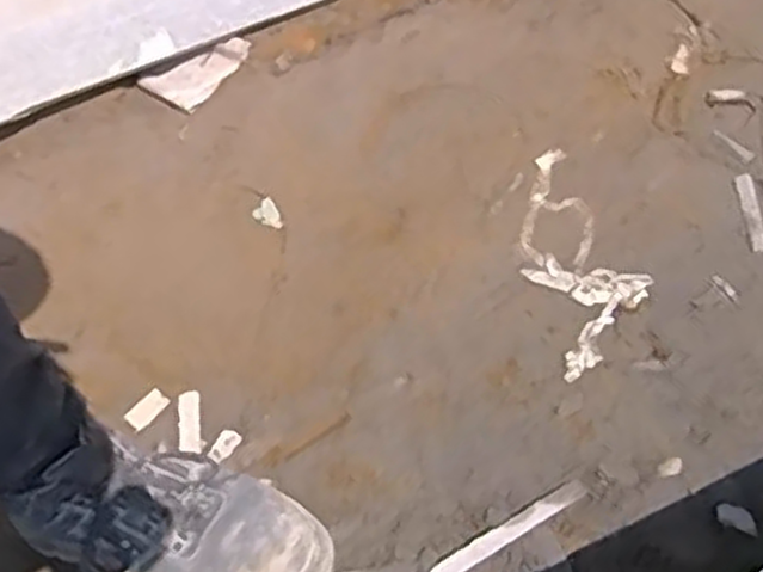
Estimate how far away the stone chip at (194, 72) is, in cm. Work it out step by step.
Edges: (143, 89), (250, 42)
Physical span ≈ 14.0 cm
Span in the image = sqrt((250 - 143)^2 + (89 - 42)^2) = 117 px
Focal length ≈ 900 px
Distance from the camera = focal length * physical span / span in the image = 900 * 14.0 / 117 = 107.7 cm
